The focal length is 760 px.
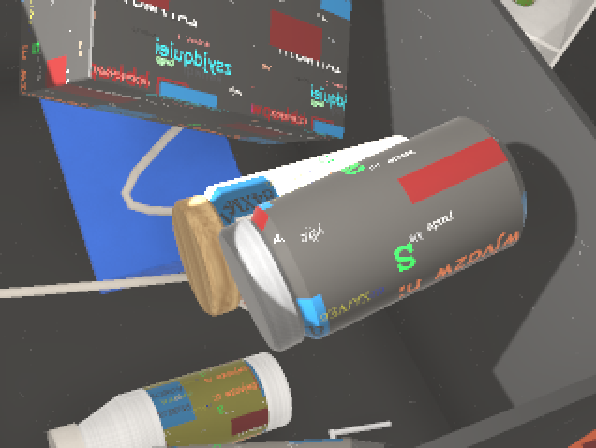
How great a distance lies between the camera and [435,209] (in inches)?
12.64

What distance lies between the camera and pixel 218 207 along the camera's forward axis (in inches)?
14.84

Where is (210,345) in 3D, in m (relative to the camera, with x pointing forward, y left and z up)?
(0.479, 0.055, -0.077)

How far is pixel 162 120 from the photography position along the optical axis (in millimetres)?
428

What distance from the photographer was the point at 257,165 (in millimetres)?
584

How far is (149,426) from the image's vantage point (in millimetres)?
391

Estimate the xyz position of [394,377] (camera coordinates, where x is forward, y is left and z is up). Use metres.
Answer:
(0.503, -0.065, -0.103)

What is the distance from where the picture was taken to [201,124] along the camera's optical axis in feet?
1.42

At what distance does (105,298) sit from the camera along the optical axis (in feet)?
1.57

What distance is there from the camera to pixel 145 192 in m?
0.45

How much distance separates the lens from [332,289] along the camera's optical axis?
31.3 cm

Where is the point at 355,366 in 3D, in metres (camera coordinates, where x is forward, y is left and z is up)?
(0.499, -0.038, -0.094)
